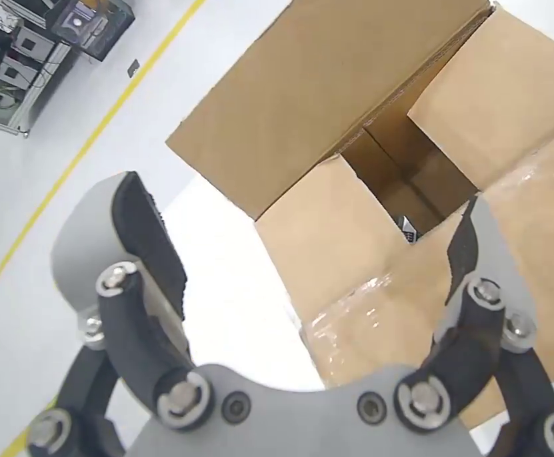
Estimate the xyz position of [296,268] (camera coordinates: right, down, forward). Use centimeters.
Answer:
(1.8, 3.6, 30.2)

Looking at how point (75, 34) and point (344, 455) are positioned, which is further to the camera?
point (75, 34)

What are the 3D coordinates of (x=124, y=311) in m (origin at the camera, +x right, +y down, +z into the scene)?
(-0.035, 0.019, 0.078)

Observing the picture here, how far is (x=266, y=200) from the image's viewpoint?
1.095 feet

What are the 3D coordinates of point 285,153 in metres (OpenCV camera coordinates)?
(0.008, -0.073, 0.310)

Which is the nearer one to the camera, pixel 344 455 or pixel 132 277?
pixel 344 455

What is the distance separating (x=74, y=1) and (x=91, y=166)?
4.004ft

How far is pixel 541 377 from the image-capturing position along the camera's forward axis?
2.83 inches

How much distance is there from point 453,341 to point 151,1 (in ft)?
9.62

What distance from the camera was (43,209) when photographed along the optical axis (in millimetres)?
2522

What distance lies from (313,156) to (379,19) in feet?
0.45

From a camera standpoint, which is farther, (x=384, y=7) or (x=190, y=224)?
(x=190, y=224)

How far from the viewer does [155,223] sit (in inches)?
4.30

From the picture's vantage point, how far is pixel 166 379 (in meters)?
0.07

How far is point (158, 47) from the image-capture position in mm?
2041

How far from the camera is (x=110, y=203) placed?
91mm

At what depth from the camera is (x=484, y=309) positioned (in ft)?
0.24

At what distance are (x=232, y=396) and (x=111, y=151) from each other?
2.36 meters

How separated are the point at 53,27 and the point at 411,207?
9.661ft

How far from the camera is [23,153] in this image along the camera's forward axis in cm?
302.8

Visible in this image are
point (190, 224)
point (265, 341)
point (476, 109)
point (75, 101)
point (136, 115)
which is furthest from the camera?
point (75, 101)

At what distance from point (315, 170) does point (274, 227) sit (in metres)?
0.07

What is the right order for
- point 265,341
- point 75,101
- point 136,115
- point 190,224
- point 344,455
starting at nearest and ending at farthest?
point 344,455 → point 265,341 → point 190,224 → point 136,115 → point 75,101
